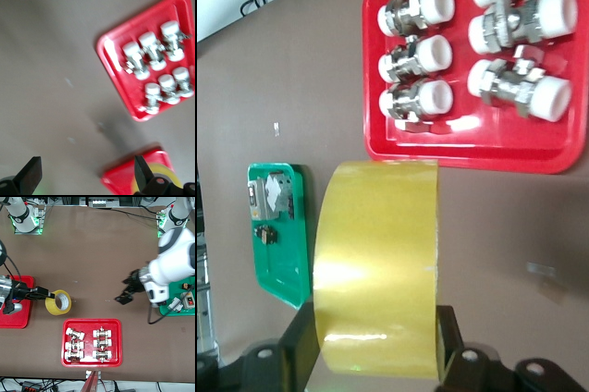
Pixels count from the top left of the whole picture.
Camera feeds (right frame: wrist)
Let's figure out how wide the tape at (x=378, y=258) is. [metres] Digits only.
0.049
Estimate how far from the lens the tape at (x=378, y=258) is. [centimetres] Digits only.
14.0
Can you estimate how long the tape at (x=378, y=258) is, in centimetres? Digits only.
9.4
